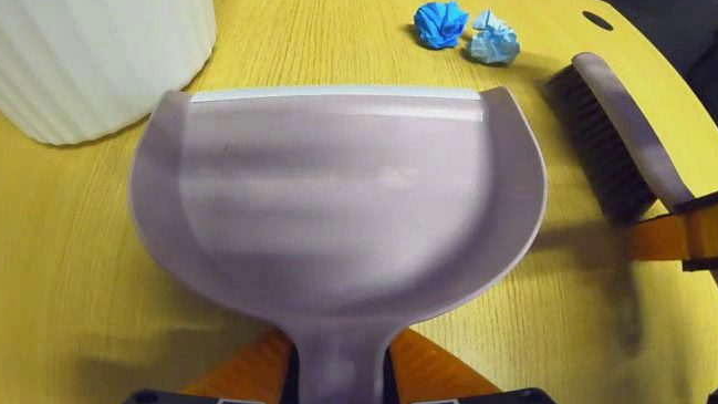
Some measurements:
Prompt: Depth reading at the surface at 380,62 (inches)? Roughly is fine.
Response: 10 in

Prompt: What's the z-distance of the surface at 530,103 from the camera (inches)? Roughly is fine.
Response: 10 in

Prompt: Depth ordering question: the surface at 345,177 in front of the surface at 289,6 relative to the camera? Return a boolean.
Response: true

Prompt: Distance of the surface at 585,58 from the lens (inches)? Roughly is fine.
Response: 8 in

Prompt: In three-dimensional space, how far apart are the surface at 585,58 and the surface at 289,6 (inches)? Roughly is fine.
Response: 10 in

Prompt: From where this photo was taken, how far away is the surface at 553,346 (inches)? Roughly is fine.
Response: 6 in

Prompt: Work out how far the surface at 420,106 is from the camera's viewpoint. Use inches. Roughly is fine.
Response: 7 in

